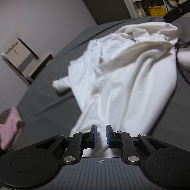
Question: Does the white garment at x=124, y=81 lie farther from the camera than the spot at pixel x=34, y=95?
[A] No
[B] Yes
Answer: A

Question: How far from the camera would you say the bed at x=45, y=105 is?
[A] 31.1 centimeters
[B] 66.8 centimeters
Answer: A

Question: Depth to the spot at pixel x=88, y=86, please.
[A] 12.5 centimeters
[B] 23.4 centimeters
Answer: B

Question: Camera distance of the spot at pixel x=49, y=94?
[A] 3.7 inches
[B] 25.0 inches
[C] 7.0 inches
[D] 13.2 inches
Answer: D

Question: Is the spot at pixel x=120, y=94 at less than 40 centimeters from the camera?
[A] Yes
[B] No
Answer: A

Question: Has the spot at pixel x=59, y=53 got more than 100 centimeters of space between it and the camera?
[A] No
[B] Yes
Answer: A

